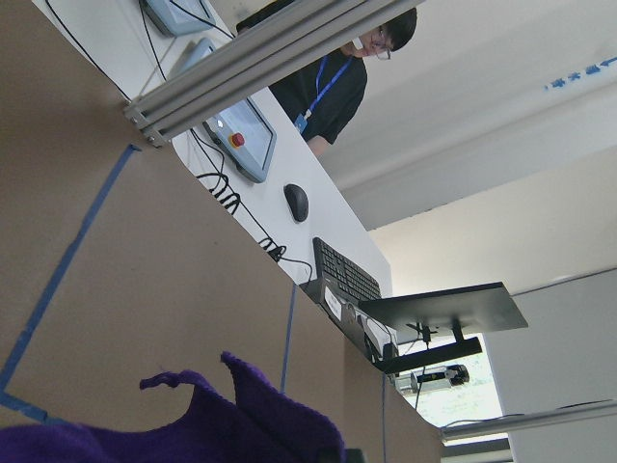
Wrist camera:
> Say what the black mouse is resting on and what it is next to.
The black mouse is on the white table, next to the keyboard.
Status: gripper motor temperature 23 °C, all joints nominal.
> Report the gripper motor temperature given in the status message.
23 °C
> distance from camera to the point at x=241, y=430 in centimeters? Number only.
19.2
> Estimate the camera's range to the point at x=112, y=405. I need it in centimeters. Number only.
44.2
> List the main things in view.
Purple cloth, brown surface, blue tape, metal bar, handheld control panels, mouse, keyboard, monitor, cables, person
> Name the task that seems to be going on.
Possibly handling a purple cloth
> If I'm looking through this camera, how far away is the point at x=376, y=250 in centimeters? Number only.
148.0
